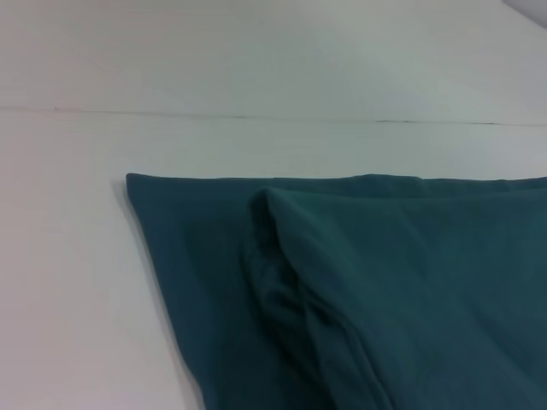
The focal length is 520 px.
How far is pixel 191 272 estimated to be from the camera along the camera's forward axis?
0.893ft

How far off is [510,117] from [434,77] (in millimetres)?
94

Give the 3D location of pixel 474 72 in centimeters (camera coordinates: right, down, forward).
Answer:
(25.8, -17.1, 65.7)

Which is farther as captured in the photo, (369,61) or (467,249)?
(369,61)

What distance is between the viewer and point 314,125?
0.432 meters

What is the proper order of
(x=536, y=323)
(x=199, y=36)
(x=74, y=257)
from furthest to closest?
1. (x=199, y=36)
2. (x=536, y=323)
3. (x=74, y=257)

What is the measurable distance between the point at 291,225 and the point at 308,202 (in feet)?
0.163

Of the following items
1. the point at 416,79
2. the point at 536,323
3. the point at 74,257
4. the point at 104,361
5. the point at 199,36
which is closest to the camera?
the point at 104,361

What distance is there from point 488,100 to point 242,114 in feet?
1.076

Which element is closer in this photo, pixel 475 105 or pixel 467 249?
pixel 467 249

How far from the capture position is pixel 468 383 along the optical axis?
26.4 centimetres

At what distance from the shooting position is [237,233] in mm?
303

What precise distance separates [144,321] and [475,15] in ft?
2.796

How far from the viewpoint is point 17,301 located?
233 mm

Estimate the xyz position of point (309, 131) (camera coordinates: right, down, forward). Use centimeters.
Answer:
(3.4, -6.4, 42.4)

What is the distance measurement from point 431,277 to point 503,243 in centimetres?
8.1

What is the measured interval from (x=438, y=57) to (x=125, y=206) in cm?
50.6

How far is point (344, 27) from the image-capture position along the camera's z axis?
0.650 metres

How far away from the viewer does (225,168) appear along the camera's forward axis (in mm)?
351

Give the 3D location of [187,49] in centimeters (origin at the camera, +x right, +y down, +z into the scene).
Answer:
(-7.3, -14.6, 47.6)

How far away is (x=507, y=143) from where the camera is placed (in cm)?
51.7

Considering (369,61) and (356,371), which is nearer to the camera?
(356,371)

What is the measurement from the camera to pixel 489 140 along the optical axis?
510mm
